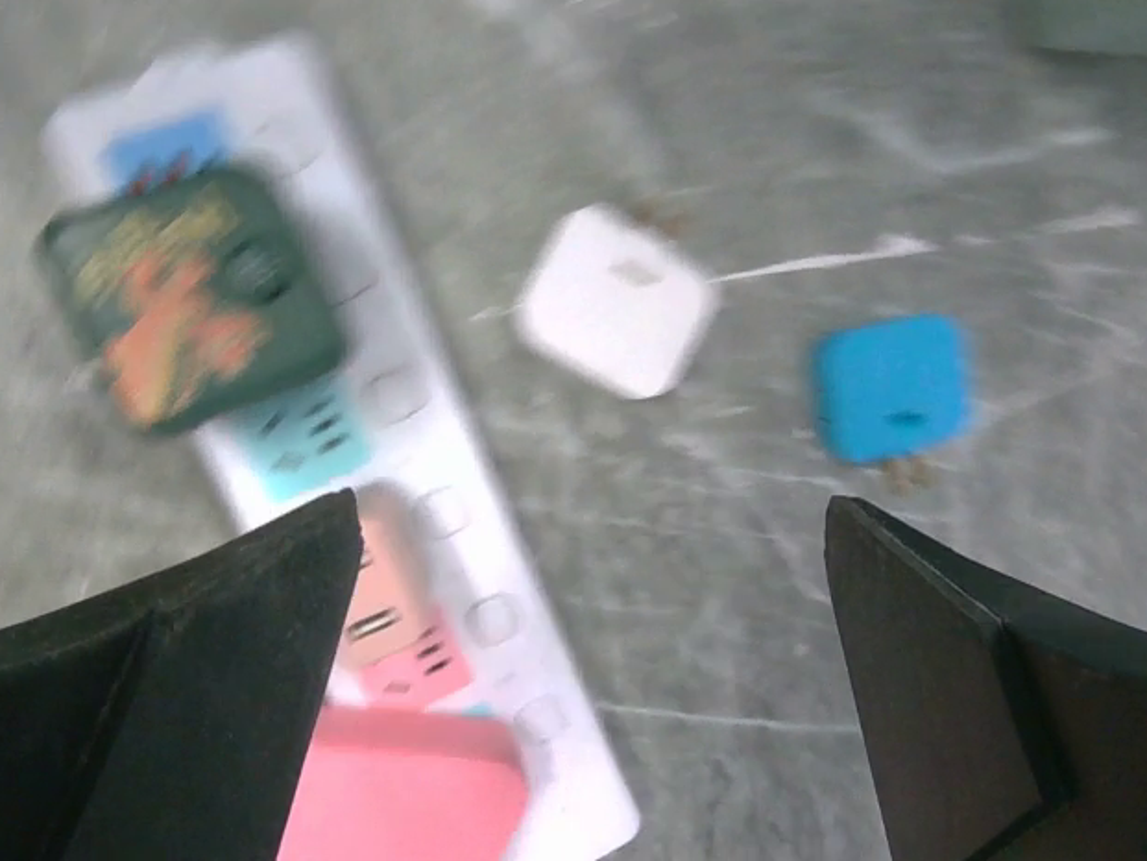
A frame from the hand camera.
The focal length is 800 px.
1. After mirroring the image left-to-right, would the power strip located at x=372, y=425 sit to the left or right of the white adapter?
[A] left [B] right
[B] right
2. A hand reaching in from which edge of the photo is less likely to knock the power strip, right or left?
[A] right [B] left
[A] right
